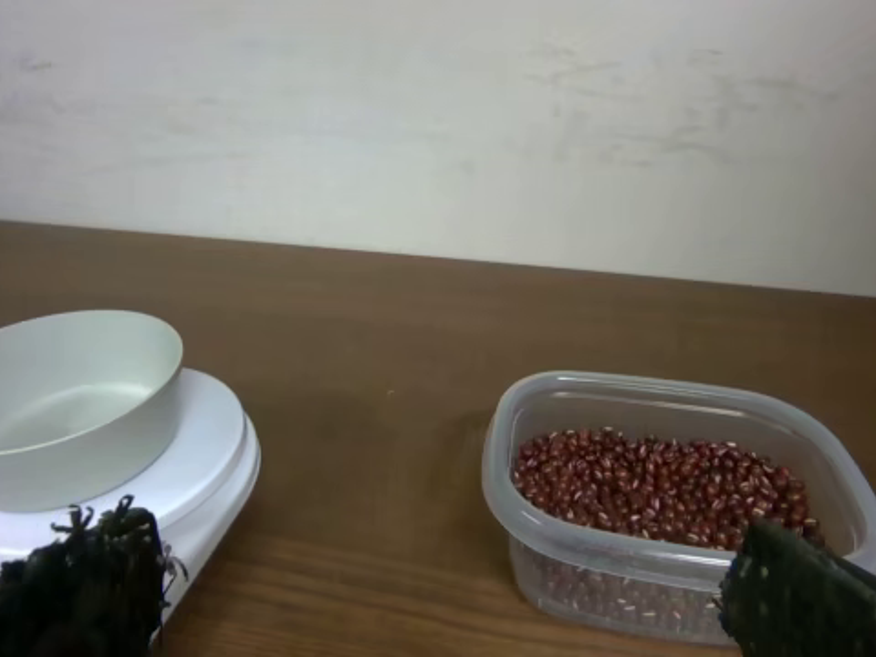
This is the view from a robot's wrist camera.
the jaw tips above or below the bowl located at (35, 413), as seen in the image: below
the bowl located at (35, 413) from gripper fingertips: 31.8 centimetres
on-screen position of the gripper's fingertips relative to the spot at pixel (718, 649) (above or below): above
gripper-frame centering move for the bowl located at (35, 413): 22.8 centimetres to the left, 10.3 centimetres down
